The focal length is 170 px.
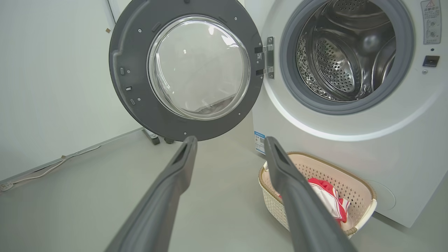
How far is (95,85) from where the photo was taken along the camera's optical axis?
957 millimetres

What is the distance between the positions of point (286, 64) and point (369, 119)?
279 millimetres

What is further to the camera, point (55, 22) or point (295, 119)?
point (55, 22)

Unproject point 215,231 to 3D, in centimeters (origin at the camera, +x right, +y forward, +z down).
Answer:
(-3.0, 54.1, 29.7)

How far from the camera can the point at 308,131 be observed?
0.560 meters

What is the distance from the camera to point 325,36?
70.3cm

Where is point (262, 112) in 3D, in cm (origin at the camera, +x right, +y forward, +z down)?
(14.7, 68.0, -10.2)

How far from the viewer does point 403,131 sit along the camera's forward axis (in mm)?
369

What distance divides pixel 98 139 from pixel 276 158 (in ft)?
4.137

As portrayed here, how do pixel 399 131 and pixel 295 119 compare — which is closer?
pixel 399 131

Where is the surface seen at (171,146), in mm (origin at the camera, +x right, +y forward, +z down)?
(-314, 1013, 48)

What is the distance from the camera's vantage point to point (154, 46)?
41.2 cm

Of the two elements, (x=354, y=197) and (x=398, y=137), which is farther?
(x=354, y=197)

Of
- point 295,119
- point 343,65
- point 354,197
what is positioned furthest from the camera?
point 343,65

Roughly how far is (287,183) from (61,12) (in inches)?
49.39

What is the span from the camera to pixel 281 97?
60.7cm

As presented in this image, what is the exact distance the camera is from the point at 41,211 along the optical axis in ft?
2.202

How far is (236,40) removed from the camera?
0.446 metres

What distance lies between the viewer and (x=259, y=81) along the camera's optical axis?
577mm

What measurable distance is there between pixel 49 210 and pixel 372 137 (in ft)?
3.800

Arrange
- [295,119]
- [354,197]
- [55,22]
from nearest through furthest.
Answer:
1. [354,197]
2. [295,119]
3. [55,22]

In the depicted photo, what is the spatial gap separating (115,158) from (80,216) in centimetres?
38.3

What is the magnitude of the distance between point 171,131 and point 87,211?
1.652 ft
